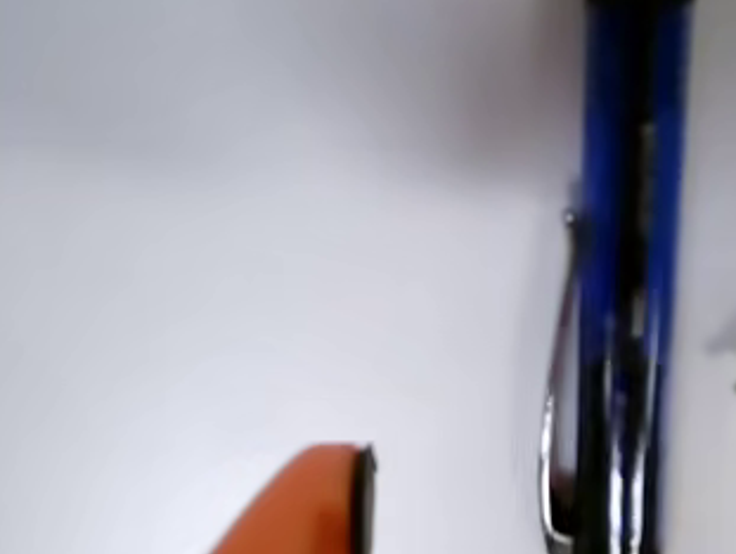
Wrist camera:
(1) I'd like the distance from the camera to the dark-blue clicker pen at <628, 370>. [centimetres]
Solution: I'd say 8.5 cm.
(2) What's the depth of the spot at <410, 524> in this frame (centimetres)?
Solution: Maybe 10.0 cm.
